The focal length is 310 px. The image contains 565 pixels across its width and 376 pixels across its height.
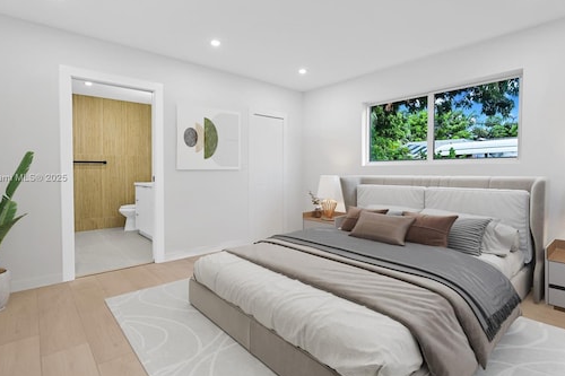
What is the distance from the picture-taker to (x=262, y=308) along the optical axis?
191 centimetres

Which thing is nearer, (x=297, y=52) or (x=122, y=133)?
(x=297, y=52)

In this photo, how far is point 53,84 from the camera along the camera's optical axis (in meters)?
3.14

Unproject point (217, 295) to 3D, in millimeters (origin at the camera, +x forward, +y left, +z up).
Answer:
(2393, 496, -813)

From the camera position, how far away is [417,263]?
2227 millimetres

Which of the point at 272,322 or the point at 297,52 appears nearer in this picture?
the point at 272,322

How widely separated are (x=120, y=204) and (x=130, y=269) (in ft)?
9.28

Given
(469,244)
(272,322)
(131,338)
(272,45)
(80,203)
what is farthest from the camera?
(80,203)

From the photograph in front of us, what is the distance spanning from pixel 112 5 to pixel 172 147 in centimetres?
171

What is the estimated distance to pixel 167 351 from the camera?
208 centimetres

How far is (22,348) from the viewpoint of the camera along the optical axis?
2.14 meters

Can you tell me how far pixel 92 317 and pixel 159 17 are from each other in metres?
2.72

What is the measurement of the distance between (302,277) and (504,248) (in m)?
1.99

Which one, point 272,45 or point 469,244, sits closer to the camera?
point 469,244

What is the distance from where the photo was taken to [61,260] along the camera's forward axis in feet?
10.7

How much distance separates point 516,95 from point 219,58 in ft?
11.3

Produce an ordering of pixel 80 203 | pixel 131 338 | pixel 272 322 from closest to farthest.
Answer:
pixel 272 322 < pixel 131 338 < pixel 80 203

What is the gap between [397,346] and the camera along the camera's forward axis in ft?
4.59

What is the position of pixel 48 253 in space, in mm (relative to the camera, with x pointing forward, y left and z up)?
(3193, 2391, -661)

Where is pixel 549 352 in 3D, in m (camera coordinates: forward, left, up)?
(2.06, -1.75, -1.08)

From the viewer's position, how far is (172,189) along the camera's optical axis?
13.2ft

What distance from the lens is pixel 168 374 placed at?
6.14 feet

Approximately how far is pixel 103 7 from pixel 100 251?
10.5 ft
